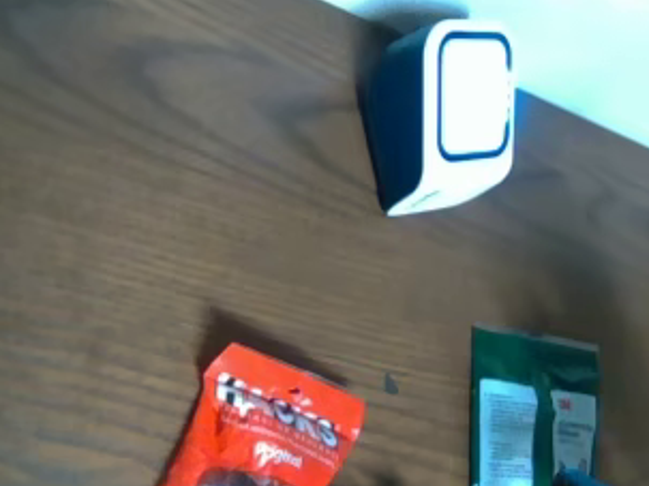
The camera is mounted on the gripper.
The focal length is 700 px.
What's the z-distance of pixel 553,472 from the camera?
(A) 0.135 m
(B) 0.553 m
(C) 0.273 m
(D) 0.067 m
Answer:
(B) 0.553 m
What's the z-distance of pixel 345,332 from the camera?
(A) 0.482 m
(B) 0.783 m
(C) 1.273 m
Answer:
(A) 0.482 m
What's the z-distance of pixel 592,155 from the camera?
(A) 0.143 m
(B) 0.688 m
(C) 0.241 m
(D) 0.407 m
Answer:
(B) 0.688 m
What's the z-distance of pixel 80,110 from the camera?
(A) 0.401 m
(B) 0.194 m
Answer:
(A) 0.401 m
What's the z-distance of pixel 174,238 from the camera?
(A) 0.888 m
(B) 0.420 m
Answer:
(B) 0.420 m
What's the z-distance of pixel 84,272 from the camera?
(A) 0.383 m
(B) 0.720 m
(C) 0.204 m
(D) 1.354 m
Answer:
(A) 0.383 m
